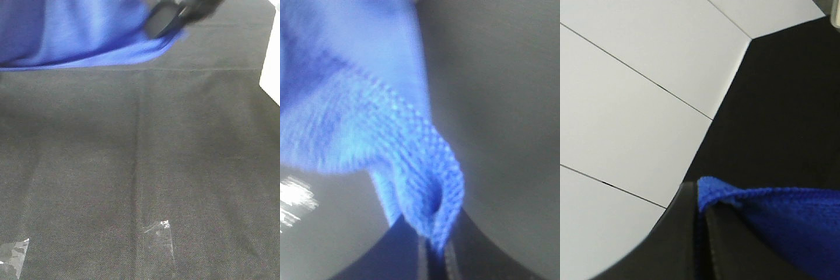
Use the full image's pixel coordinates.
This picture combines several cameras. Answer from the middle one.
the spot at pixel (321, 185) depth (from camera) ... 0.406 metres
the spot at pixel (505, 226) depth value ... 0.358 metres
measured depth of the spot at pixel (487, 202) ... 0.366 metres
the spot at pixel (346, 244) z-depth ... 0.380 metres
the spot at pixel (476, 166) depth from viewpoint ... 0.368 metres
